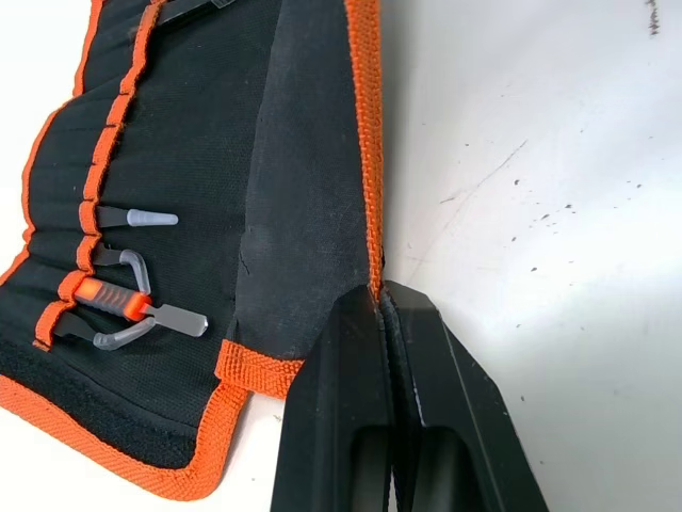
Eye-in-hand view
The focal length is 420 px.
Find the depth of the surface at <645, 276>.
Somewhere near 0.078 meters.
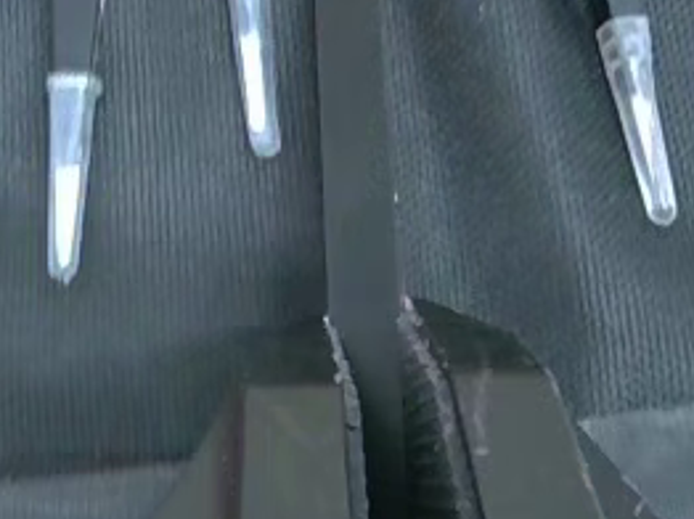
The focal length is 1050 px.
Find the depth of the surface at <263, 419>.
Somewhere near 0.074 meters.
